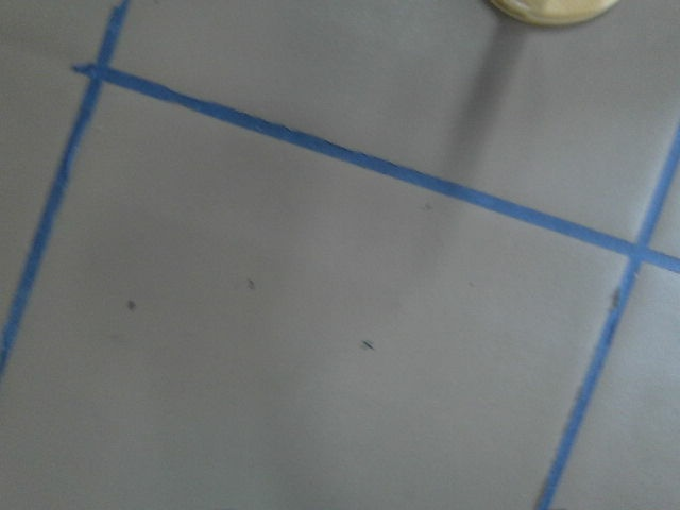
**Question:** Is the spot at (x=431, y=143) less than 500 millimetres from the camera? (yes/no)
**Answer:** yes

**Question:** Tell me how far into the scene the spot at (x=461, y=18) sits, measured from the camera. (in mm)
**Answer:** 342 millimetres

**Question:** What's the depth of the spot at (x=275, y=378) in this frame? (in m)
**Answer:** 0.35 metres

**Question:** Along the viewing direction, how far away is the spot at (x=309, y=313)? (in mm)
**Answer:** 348 millimetres

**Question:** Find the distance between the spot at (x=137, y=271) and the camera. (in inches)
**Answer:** 13 inches

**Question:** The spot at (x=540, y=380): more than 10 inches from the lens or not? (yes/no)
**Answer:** yes

